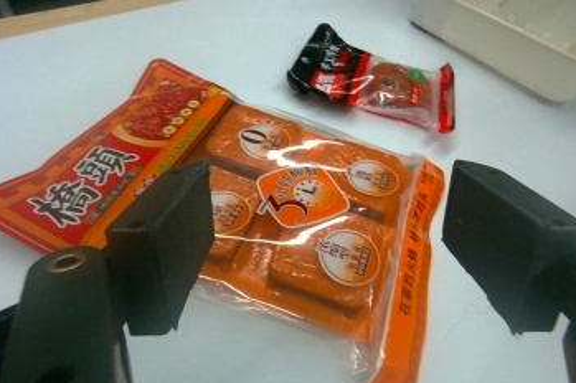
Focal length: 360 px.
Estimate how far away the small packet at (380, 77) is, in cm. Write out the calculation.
Actual size ≈ 15.1 cm
Opposite edges: (299, 54), (453, 98)
Size in pixels = sqrt((453 - 299)^2 + (98 - 54)^2) = 160 px
Distance from the camera = focal length * actual size / size in pixels = 360 * 15.1 / 160 = 34.0 cm
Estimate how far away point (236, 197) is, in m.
0.22
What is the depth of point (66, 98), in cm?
28.2
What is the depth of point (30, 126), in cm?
25.9
